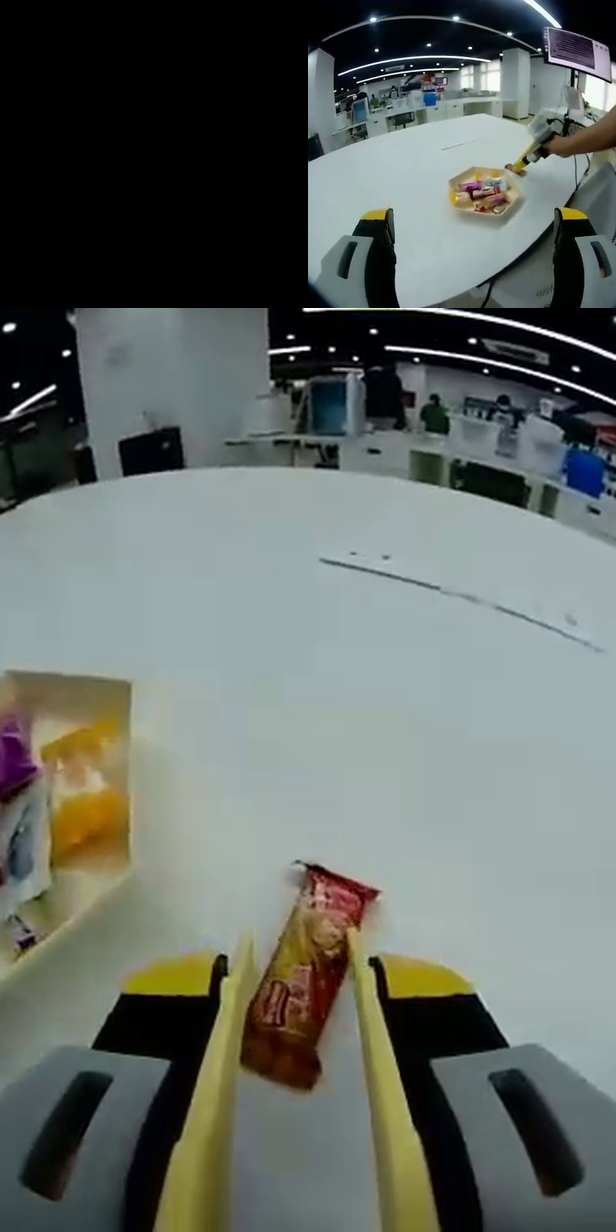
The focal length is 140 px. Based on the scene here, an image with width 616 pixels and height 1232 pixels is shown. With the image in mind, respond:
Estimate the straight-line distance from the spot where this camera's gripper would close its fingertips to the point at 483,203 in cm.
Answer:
24.3

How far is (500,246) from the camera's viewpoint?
0.241 meters

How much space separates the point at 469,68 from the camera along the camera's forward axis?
5685mm

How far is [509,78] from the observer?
3.908 metres

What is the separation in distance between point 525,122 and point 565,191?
13.195ft

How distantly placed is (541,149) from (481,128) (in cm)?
66.9

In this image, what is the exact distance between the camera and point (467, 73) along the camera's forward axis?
18.874 feet

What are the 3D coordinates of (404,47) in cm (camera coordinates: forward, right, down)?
(318.6, -202.7, -351.7)

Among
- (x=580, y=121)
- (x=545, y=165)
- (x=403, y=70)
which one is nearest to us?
(x=545, y=165)

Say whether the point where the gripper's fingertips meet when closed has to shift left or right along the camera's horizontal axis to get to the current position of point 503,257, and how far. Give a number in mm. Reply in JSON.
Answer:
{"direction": "right", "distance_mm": 77}

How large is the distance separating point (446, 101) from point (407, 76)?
14.989 feet

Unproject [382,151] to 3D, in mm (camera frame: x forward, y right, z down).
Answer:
(723, -482, -12)

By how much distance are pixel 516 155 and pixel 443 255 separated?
53.1 centimetres

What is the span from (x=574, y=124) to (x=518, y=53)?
4048 mm

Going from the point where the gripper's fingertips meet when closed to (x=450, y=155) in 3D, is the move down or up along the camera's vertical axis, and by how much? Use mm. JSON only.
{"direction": "up", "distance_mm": 45}

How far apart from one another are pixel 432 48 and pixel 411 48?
815 millimetres

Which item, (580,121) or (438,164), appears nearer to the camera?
(438,164)

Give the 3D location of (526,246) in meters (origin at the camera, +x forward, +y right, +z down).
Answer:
(0.227, 0.141, 0.210)

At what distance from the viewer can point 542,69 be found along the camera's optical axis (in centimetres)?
354.1

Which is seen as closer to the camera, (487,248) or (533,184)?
(487,248)

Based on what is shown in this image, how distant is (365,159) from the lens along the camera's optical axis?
0.644 metres

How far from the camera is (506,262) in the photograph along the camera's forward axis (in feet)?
0.669

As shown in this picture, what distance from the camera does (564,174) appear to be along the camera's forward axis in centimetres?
43.4

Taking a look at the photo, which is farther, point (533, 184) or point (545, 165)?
point (545, 165)

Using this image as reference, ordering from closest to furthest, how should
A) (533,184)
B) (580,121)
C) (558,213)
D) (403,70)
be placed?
(558,213), (533,184), (580,121), (403,70)

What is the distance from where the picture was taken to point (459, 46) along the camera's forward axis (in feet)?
12.391

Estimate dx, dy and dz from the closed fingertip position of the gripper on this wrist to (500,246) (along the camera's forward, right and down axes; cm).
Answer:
(11.6, 7.6, 15.7)
